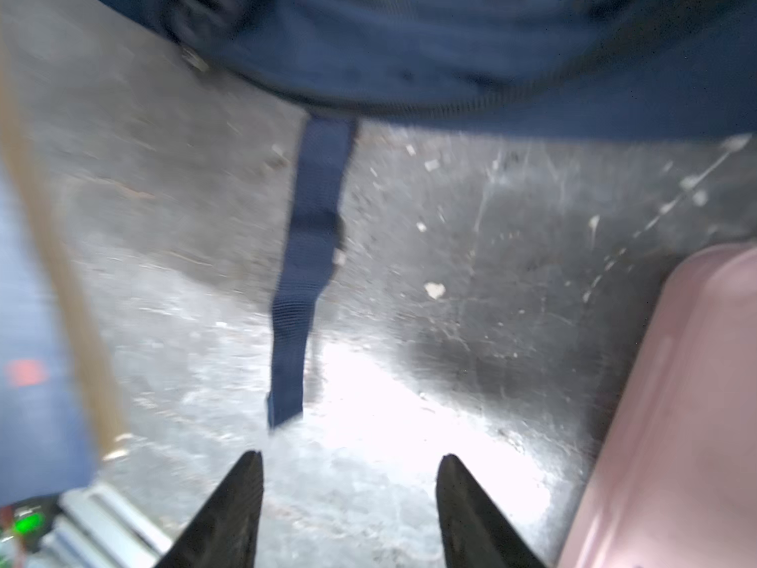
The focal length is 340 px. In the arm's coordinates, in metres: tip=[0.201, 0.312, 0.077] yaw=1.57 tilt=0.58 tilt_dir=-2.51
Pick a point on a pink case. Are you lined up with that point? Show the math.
Pink case: at (720, 490)
Spot straight below the gripper: (400, 388)
Error right in the picture ~ 0.099 m
Error up in the picture ~ -0.008 m
Picture right, in the arm's axes = (cos(yaw), sin(yaw)) = (cos(1.57), sin(1.57)) = (0.001, 1.000)
Picture up, in the arm's axes = (-sin(yaw), cos(yaw)) = (-1.000, 0.001)
Move = error right * picture right + error up * picture up = 0.099 * (0.001, 1.000) + (-0.008) * (-1.000, 0.001) = (0.008, 0.099) m
Goal = tip + move = (0.201, 0.312) + (0.008, 0.099) = (0.209, 0.411) m
Length of the move = sqrt(0.008**2 + 0.099**2) = 0.099 m
Lined up (within 0.02 m)? 0.099 >= 0.02, so no
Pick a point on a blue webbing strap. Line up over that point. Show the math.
Blue webbing strap: at (322, 151)
Spot straight below the gripper: (400, 388)
Error right in the picture ~ -0.038 m
Error up in the picture ~ 0.108 m
Picture right, in the arm's axes = (cos(yaw), sin(yaw)) = (cos(1.57), sin(1.57)) = (0.001, 1.000)
Picture up, in the arm's axes = (-sin(yaw), cos(yaw)) = (-1.000, 0.001)
Move = error right * picture right + error up * picture up = -0.038 * (0.001, 1.000) + 0.108 * (-1.000, 0.001) = (-0.108, -0.038) m
Goal = tip + move = (0.201, 0.312) + (-0.108, -0.038) = (0.093, 0.274) m
Length of the move = sqrt((-0.108)**2 + (-0.038)**2) = 0.114 m
Lined up already (within 0.02 m)? 0.114 >= 0.02, so no
